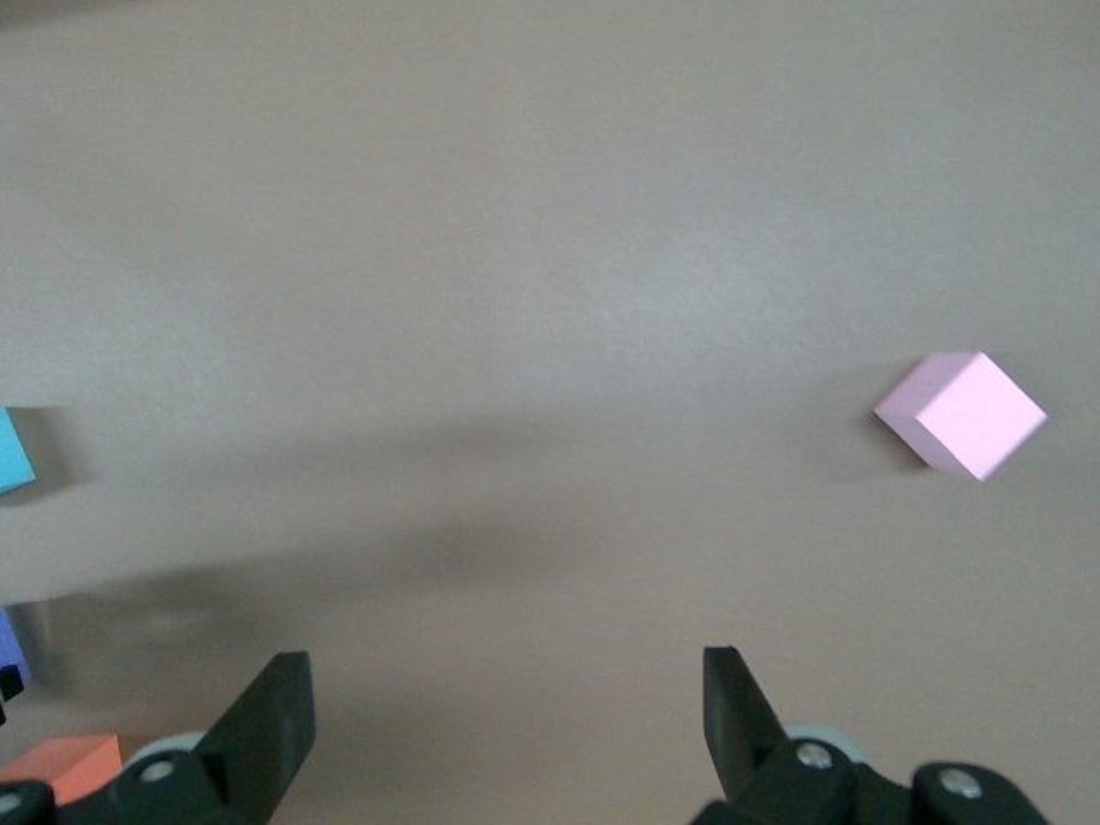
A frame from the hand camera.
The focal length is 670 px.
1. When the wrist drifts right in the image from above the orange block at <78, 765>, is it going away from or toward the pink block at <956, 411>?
toward
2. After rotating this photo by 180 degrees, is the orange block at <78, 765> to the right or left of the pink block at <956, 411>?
right
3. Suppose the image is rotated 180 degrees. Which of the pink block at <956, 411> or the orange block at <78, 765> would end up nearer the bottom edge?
the pink block
